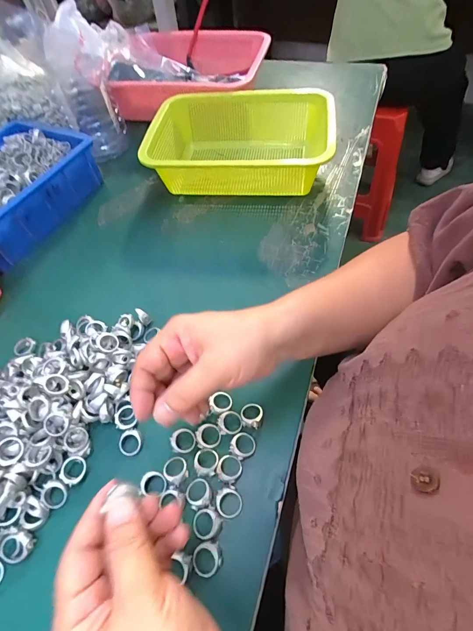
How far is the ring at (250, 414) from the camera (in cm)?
31.4
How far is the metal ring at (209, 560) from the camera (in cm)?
25.4
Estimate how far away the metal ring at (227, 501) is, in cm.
27.2
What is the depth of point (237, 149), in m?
0.46
